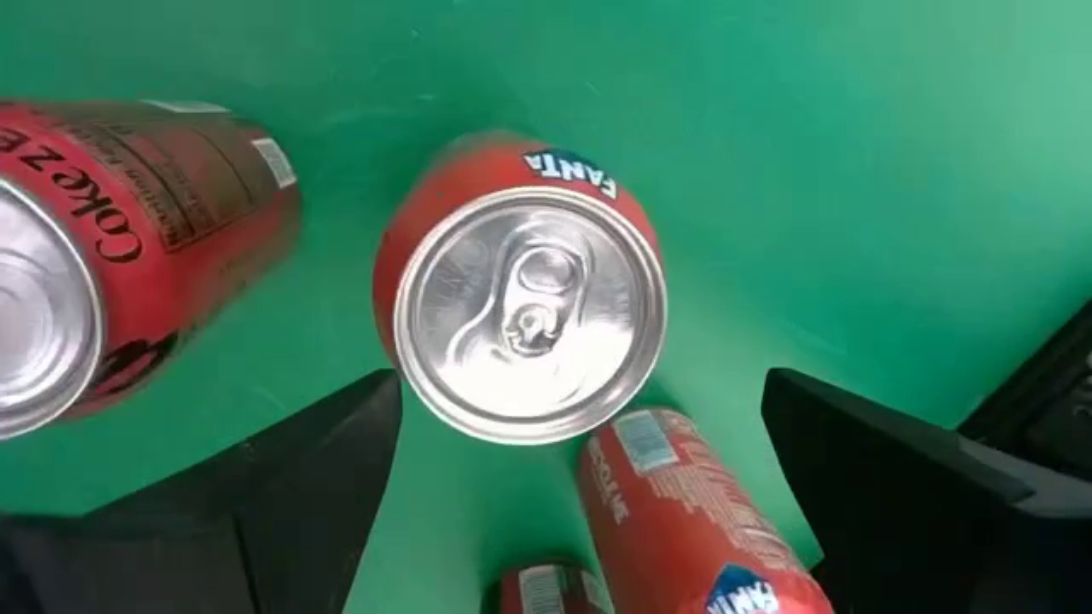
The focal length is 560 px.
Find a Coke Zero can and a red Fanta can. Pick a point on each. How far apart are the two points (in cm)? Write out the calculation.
Coke Zero can: pixel (118, 239), depth ≈ 10.1 cm
Red Fanta can: pixel (519, 316), depth ≈ 11.0 cm
Difference across the image ≈ 7.5 cm
Depth difference = 11.0 − 10.1 = 0.9 cm
Straight-line distance = √(difference across the image² + depth difference²) = √(7.5² + 0.9²) = 7.6 cm
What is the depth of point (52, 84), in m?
0.189
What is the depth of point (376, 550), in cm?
26.9
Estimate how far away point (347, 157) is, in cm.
20.9
